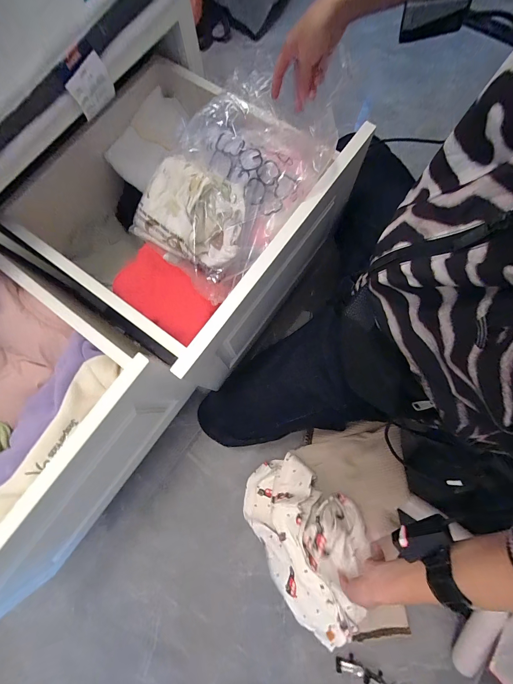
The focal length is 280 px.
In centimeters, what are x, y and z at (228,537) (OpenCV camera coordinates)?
(-6.6, 46.3, 67.4)

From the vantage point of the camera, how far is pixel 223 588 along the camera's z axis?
0.647 m

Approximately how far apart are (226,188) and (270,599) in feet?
2.783

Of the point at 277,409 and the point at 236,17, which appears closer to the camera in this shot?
the point at 277,409

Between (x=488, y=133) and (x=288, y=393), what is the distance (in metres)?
0.420

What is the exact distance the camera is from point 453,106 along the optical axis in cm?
52.2

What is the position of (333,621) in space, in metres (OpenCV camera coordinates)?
(0.139, 0.502, 0.510)

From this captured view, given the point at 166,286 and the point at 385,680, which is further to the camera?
the point at 385,680

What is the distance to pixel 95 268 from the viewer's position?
0.658m

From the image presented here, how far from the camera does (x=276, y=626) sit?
62.4 centimetres

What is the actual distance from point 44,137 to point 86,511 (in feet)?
2.018

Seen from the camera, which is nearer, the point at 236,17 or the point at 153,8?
the point at 153,8

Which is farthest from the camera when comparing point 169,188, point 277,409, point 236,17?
point 236,17

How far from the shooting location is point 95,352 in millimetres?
452

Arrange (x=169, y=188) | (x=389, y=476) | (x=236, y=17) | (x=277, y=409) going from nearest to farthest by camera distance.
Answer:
(x=169, y=188)
(x=277, y=409)
(x=389, y=476)
(x=236, y=17)

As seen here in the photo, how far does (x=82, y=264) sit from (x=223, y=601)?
0.826 metres

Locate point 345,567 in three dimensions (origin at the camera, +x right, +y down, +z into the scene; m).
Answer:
(0.169, 0.429, 0.539)

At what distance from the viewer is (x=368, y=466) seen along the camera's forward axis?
2.066ft

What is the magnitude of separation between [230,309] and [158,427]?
1.066 feet

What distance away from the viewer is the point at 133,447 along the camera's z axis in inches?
20.11

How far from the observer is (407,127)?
1.736ft

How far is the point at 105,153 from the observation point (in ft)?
1.856

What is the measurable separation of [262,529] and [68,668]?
53.5 cm
